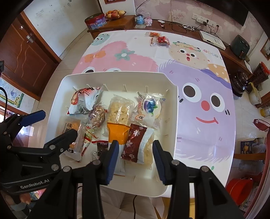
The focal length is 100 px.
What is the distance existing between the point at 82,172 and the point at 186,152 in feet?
0.808

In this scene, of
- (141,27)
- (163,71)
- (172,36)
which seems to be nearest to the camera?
(163,71)

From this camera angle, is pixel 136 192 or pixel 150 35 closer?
pixel 136 192

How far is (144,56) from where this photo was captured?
333 millimetres

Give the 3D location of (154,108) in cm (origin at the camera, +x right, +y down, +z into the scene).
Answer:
(4.4, -1.7, 23.1)

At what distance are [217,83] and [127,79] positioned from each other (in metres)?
0.323

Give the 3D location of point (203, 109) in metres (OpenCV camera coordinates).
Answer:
(0.202, -0.020, 0.257)

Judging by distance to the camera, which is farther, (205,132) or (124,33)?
(124,33)

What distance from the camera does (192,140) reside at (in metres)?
0.240

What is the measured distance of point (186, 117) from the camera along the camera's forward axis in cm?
25.8

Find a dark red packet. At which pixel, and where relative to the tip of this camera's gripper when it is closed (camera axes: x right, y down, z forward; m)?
(133,143), offset (-0.006, 0.020, 0.080)

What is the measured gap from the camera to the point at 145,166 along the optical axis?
23.0 centimetres

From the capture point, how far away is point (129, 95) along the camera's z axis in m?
0.291

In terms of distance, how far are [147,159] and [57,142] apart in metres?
0.187

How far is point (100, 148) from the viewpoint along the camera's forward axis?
0.787 ft

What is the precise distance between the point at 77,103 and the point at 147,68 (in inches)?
9.48

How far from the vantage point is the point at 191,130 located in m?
0.247

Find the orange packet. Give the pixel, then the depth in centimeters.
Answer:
(118,132), 21.8 centimeters

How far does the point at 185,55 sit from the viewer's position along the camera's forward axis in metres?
0.319
